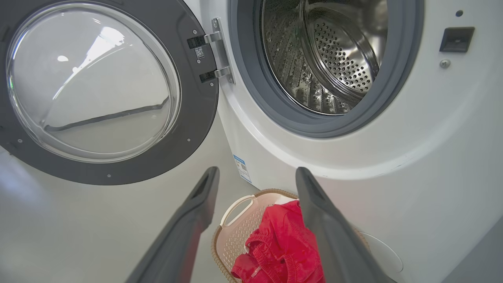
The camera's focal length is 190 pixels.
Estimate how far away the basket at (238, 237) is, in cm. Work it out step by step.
True span ≈ 20.3 cm
Opposite edges: (218, 267), (273, 188)
Span in pixels = √((273 - 218)² + (267 - 188)²) = 96 px
Distance from the camera = focal length · true span / span in pixels = 190 · 20.3 / 96 = 40.2 cm
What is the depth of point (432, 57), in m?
0.18
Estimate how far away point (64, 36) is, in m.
0.29
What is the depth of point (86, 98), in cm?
33.4
